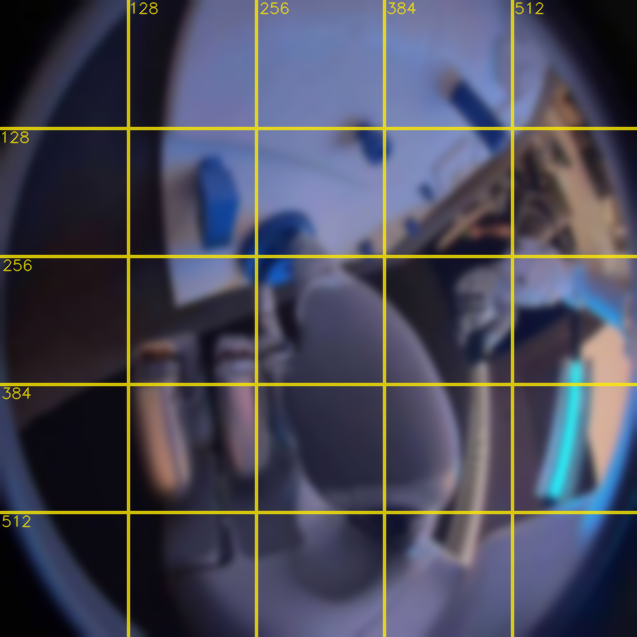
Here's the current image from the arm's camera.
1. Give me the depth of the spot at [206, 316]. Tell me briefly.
The depth is 17.9 cm.
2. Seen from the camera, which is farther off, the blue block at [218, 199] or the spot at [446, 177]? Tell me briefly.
The spot at [446, 177] lies farther out.
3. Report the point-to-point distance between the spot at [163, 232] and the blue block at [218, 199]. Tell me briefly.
I'd say 5.8 cm.
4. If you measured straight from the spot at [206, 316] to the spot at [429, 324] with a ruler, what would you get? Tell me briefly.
The distance is about 189.8 cm.
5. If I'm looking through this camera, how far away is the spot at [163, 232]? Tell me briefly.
Estimated at 7.5 cm.
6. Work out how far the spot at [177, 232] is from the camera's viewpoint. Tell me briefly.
7.1 cm, roughly.
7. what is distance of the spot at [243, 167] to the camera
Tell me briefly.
It's roughly 6.4 cm from the lens.
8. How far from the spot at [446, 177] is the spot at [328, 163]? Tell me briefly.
roughly 18.9 cm
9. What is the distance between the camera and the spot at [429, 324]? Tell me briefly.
157.5 cm or so.
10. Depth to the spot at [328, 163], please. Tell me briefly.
Looks like 8.5 cm.
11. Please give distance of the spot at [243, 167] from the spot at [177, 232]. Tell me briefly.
Around 4.3 cm, point to point.
